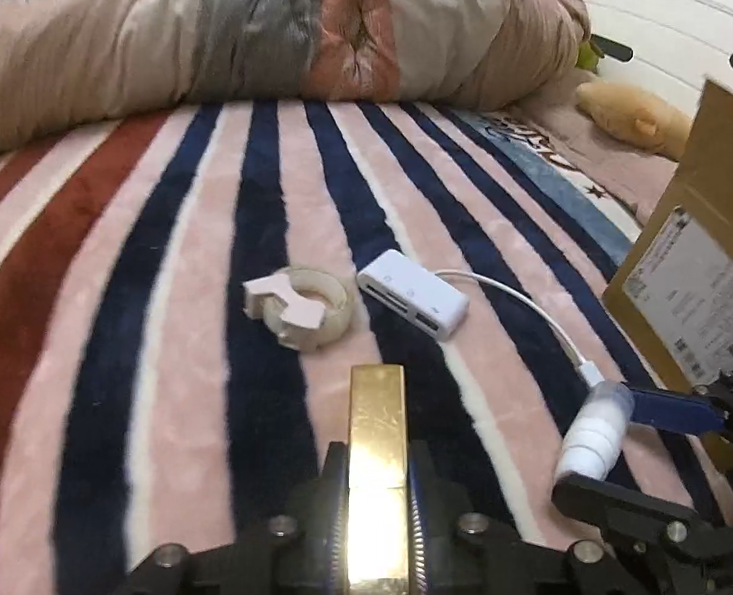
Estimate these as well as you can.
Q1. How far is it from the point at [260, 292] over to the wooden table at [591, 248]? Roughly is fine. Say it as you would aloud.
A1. Not found.

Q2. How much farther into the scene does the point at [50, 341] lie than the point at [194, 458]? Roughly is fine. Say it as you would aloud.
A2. Twenty-one millimetres.

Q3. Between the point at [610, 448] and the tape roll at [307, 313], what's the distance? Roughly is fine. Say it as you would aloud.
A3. One hundred thirty-three millimetres.

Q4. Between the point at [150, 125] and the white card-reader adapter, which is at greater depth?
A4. The point at [150, 125].

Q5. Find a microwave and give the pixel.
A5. Can't see any microwave.

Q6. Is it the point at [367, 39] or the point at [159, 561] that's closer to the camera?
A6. The point at [159, 561].

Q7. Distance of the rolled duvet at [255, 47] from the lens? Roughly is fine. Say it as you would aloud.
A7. Three hundred seventy-six millimetres.

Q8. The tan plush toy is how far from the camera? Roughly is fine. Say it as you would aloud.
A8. Three hundred seventy millimetres.

